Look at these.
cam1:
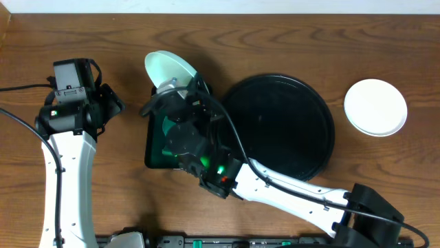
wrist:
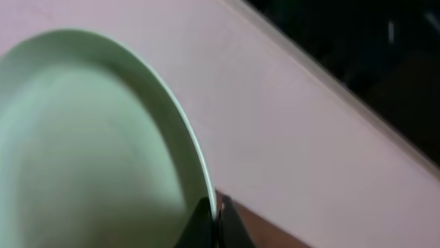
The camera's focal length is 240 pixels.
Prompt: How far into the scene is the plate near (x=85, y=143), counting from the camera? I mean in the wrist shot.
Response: ~0.124m

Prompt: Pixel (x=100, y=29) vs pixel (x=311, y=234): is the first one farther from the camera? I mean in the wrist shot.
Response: no

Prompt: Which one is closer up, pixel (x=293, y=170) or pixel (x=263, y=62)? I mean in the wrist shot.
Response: pixel (x=263, y=62)

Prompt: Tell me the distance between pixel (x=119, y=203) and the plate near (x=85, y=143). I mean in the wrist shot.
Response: ~0.036m

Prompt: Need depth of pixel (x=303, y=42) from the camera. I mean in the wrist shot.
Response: ~0.503m

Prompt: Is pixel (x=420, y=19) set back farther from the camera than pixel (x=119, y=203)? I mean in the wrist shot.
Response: yes

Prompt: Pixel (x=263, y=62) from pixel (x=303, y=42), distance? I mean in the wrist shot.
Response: ~0.101m

